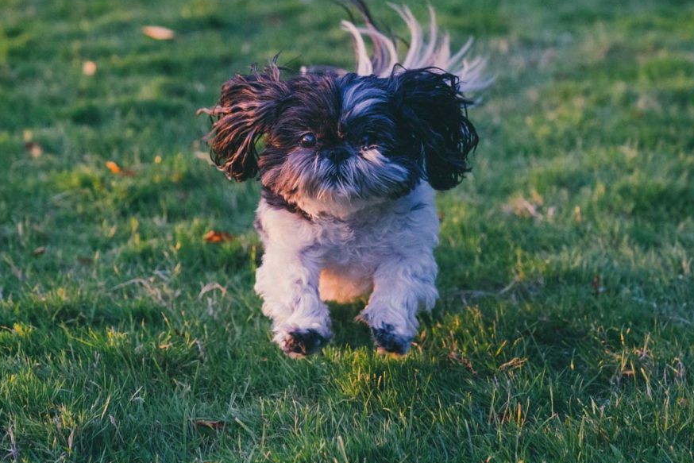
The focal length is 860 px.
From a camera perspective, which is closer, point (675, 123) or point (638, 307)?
point (638, 307)

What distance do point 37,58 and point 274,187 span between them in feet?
17.8

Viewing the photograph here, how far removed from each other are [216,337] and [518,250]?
1.71 metres

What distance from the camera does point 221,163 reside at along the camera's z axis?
4.81 meters

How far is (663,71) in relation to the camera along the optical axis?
7579mm

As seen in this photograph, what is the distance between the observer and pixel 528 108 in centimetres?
713

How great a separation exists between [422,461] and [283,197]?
4.19 feet

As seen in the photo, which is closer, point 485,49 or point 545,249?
point 545,249

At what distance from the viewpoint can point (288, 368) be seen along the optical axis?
3589 millimetres

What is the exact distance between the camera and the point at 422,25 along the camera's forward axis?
8984 mm

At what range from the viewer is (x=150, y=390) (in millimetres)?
3486

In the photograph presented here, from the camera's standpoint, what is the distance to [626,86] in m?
7.26

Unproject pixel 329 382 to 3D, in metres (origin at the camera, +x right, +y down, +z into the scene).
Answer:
(-0.07, 0.61, 3.48)

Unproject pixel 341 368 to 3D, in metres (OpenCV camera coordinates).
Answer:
(-0.02, 0.56, 3.53)

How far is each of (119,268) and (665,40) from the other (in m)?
6.17

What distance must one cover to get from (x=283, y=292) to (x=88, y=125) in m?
3.74

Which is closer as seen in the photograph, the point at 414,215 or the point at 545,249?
the point at 414,215

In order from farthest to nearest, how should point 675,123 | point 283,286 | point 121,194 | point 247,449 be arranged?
point 675,123
point 121,194
point 283,286
point 247,449

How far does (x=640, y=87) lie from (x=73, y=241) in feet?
15.8

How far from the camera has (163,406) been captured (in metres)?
3.35

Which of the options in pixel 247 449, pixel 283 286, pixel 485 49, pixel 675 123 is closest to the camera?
pixel 247 449

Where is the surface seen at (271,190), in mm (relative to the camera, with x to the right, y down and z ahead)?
(-326, -180, 3739)

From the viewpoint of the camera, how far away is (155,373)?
141 inches
